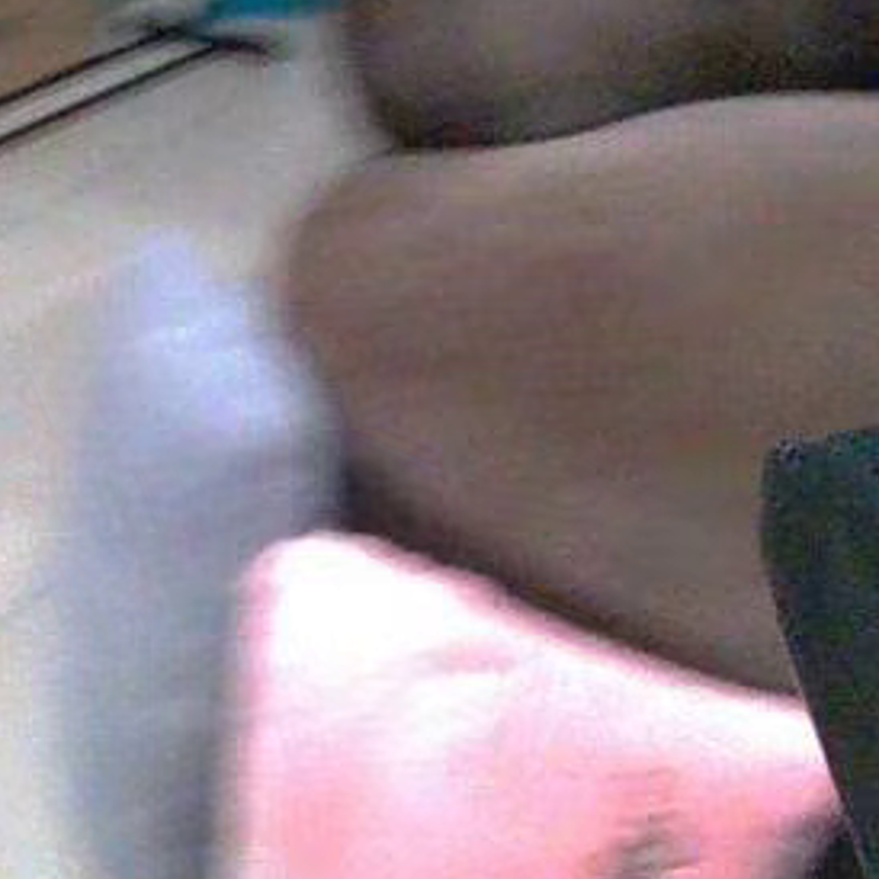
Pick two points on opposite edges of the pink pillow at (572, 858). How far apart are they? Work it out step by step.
True span: about 24.4 cm
Edges: (234, 832), (804, 876)
Span in the image = sqrt((804 - 234)^2 + (876 - 832)^2) = 572 px
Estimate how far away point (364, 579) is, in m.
0.60
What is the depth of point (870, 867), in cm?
8.6
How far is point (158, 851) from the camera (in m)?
0.72
